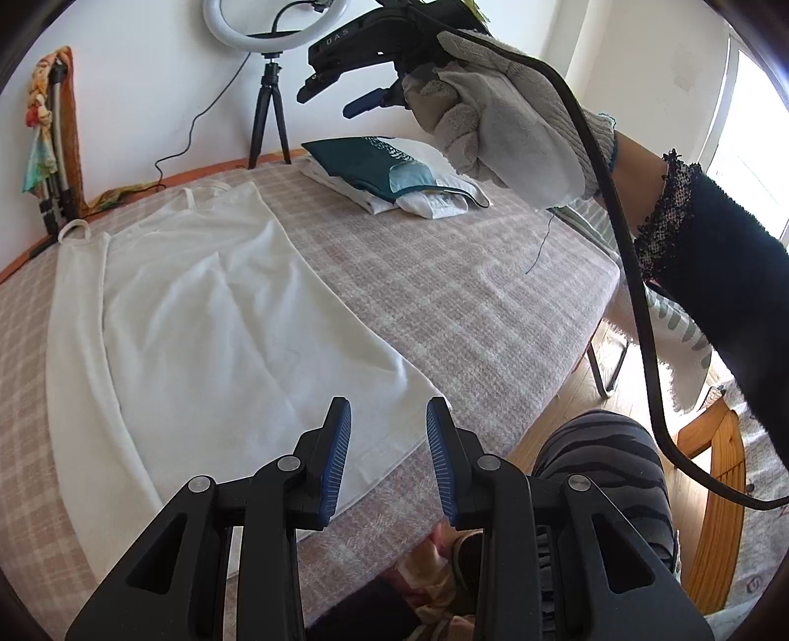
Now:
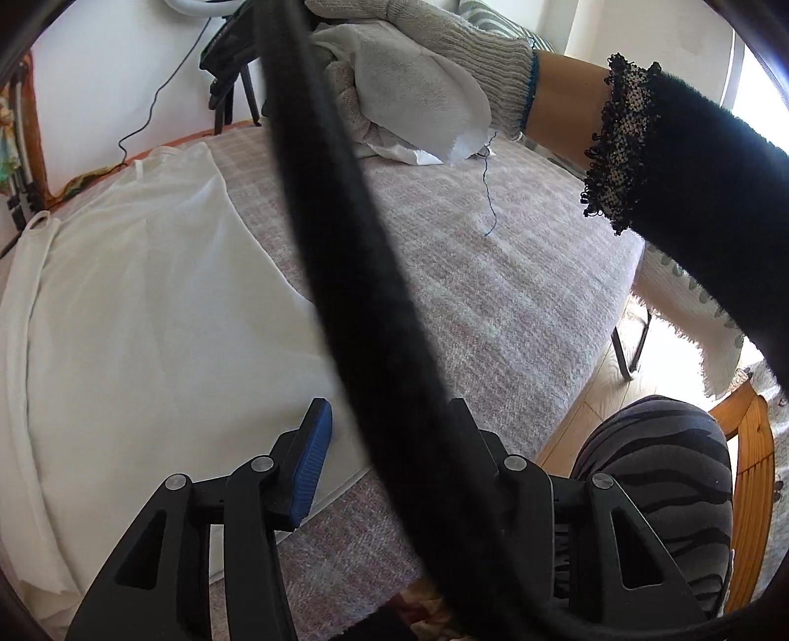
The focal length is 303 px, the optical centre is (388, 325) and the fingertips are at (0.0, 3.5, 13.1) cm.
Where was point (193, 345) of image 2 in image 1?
[297, 362]
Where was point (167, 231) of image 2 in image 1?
[243, 267]
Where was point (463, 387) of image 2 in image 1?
[475, 392]
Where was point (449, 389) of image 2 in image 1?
[467, 394]
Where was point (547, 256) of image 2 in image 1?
[531, 300]
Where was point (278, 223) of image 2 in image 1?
[336, 270]
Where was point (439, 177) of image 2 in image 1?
[450, 231]
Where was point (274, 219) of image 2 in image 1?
[332, 266]
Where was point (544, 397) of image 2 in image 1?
[525, 400]
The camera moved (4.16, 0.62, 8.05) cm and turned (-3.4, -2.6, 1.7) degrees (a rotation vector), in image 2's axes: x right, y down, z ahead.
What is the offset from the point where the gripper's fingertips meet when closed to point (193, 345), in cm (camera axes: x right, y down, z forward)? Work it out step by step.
Match in image 1: (297, 362)
Lens distortion: too large to triangulate
Depth by eye: about 12.6 cm
Right of the camera: about -9.5 cm
Down from the camera: about 1.0 cm
Offset = (right, down, depth) - fingertips = (-9.5, 1.0, 12.6) - (0.0, 3.5, 13.1) = (-9.5, -2.5, -0.5) cm
Is that point where the fingertips would close? no
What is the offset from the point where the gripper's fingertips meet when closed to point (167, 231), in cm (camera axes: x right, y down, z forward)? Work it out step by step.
Match in image 1: (243, 267)
Lens distortion: too large to triangulate
Depth by eye: about 17.8 cm
Right of the camera: about -16.8 cm
Down from the camera: about -7.1 cm
Offset = (right, down, depth) - fingertips = (-16.8, -7.1, 17.8) - (0.0, 3.5, 13.1) = (-16.8, -10.6, 4.7) cm
Is that point where the fingertips would close? no
